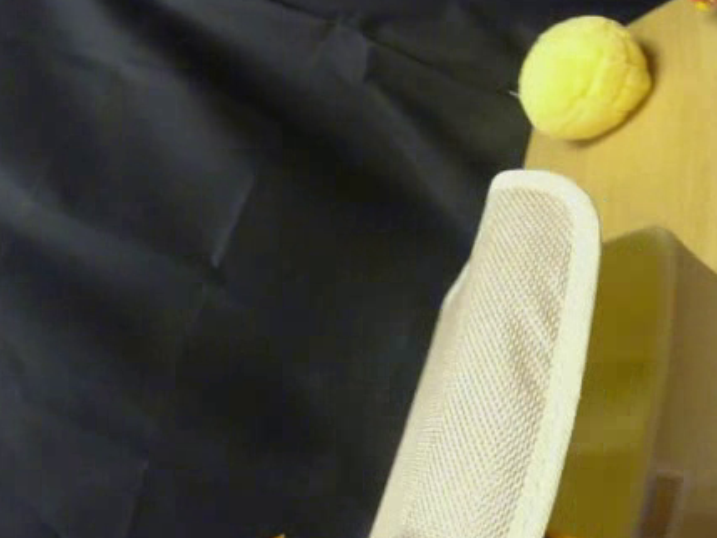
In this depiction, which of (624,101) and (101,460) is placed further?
(101,460)

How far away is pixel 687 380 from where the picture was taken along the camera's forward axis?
18.3 centimetres

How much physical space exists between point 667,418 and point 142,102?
1015 mm

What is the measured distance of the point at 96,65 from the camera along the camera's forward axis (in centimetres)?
93.1

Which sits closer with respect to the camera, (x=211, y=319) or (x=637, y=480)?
(x=637, y=480)

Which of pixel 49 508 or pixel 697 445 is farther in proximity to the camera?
pixel 49 508

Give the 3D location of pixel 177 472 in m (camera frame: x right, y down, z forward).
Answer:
(-0.299, 0.367, 0.796)

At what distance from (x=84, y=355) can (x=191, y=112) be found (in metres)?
0.522

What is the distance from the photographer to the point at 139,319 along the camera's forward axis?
2.776ft

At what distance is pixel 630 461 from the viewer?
0.166 m

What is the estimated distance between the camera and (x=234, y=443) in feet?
2.755

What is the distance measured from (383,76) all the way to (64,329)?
77.8 centimetres

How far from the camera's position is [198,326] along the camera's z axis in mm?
874

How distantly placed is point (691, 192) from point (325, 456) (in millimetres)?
733

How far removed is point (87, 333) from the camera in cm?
81.4

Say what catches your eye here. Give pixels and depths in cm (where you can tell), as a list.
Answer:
- raised lid (475, 461)
- storage box (706, 428): 18.2 cm
- yellow ball (585, 79): 50.7 cm

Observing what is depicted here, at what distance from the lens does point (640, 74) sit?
499 mm

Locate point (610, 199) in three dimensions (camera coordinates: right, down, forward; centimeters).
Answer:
(25.8, -8.7, 52.1)
